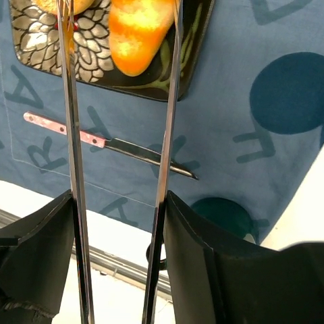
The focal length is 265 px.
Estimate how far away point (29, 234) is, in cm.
8.4
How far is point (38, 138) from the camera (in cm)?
36.1
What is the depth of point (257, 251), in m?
0.066
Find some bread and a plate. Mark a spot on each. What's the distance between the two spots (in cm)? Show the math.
Bread: at (138, 31), depth ~ 21.6 cm
Plate: at (43, 36), depth ~ 27.3 cm
Difference across the image ~ 10.1 cm
Depth difference = 27.3 - 21.6 = 5.7 cm
Distance = sqrt(difference across the image**2 + depth difference**2) = sqrt(10.1**2 + 5.7**2) = 11.6 cm
